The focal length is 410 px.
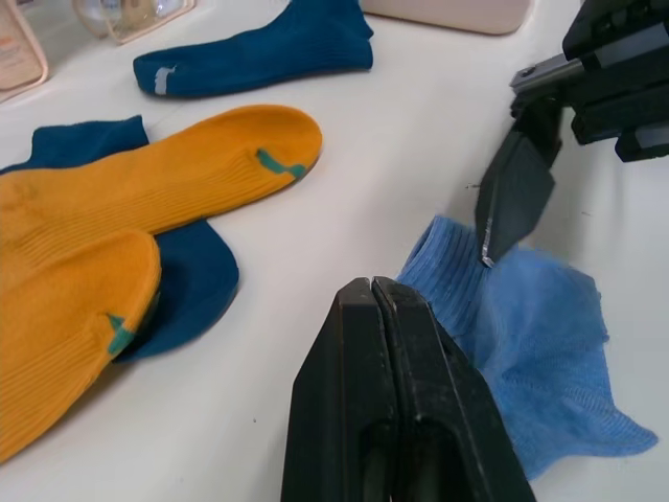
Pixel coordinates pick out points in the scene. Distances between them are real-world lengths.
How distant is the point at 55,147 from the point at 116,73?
0.129 metres

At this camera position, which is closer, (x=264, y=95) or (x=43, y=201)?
(x=43, y=201)

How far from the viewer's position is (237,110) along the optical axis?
10.50 inches

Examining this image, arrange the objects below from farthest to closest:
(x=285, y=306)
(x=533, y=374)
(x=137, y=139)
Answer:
1. (x=137, y=139)
2. (x=285, y=306)
3. (x=533, y=374)

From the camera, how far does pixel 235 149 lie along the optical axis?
267mm

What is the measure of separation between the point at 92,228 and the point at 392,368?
22.9 cm

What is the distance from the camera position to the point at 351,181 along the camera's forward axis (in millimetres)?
261

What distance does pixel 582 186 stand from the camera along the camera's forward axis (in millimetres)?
244

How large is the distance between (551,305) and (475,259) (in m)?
0.034

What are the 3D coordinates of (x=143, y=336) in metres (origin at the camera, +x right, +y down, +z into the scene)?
(-0.087, 0.039, 0.186)

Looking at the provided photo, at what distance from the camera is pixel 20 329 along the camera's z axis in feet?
0.614

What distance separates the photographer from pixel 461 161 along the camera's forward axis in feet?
0.871

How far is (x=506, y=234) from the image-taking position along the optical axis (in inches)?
5.48

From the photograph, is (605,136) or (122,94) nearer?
(605,136)

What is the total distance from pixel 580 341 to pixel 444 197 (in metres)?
0.117

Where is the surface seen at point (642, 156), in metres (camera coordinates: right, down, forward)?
(0.116, -0.036, 0.154)

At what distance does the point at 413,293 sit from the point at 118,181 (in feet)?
0.768

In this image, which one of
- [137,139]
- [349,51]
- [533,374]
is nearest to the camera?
[533,374]

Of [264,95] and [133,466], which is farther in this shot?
[264,95]

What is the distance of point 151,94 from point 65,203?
0.452ft

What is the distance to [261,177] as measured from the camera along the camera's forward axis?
10.05 inches

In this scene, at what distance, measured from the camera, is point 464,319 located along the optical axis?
15.3cm

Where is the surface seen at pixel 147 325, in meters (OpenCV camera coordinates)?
(-0.087, 0.035, 0.190)
